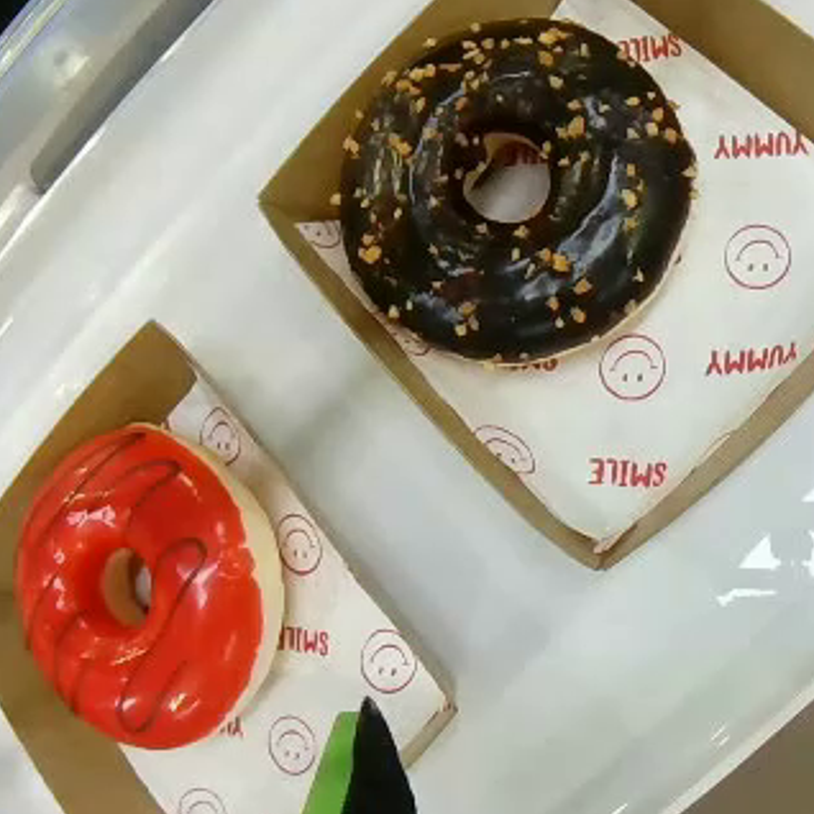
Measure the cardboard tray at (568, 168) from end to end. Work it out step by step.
Physical size: about 14.7 cm
Endpoints: (417, 17), (801, 401)
Apparent size = sqrt((801 - 417)^2 + (401 - 17)^2) = 543 px
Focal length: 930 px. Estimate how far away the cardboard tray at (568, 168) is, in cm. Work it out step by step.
Distance from the camera = focal length * physical size / apparent size = 930 * 14.7 / 543 = 25.2 cm
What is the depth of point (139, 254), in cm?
28.7
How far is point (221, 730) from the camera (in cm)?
25.4
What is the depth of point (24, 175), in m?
0.292
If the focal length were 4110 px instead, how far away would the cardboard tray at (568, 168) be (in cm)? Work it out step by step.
Distance from the camera = focal length * physical size / apparent size = 4110 * 14.7 / 543 = 111.3 cm
